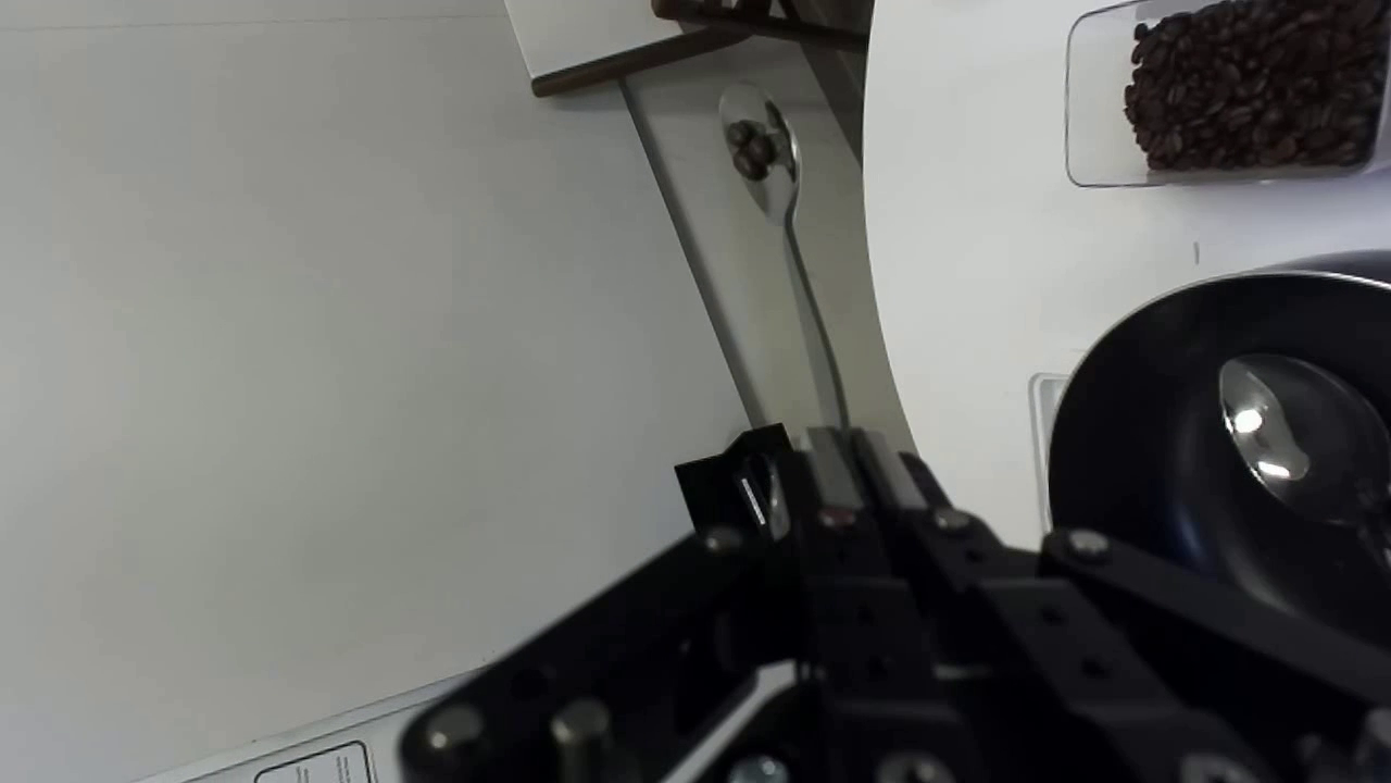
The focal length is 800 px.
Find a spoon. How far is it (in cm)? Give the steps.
Position in the image: (1306, 427)
Edge pixels: (1284, 503), (1348, 383)
Size in pixels = sqrt((1348 - 1284)**2 + (503 - 383)**2) = 136 px
Real size ~ 7.2 cm
Depth = focal length * real size / size in pixels = 800 * 7.2 / 136 = 42.4 cm
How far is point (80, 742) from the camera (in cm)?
96.9
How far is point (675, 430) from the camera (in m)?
1.450
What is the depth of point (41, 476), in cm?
105.5
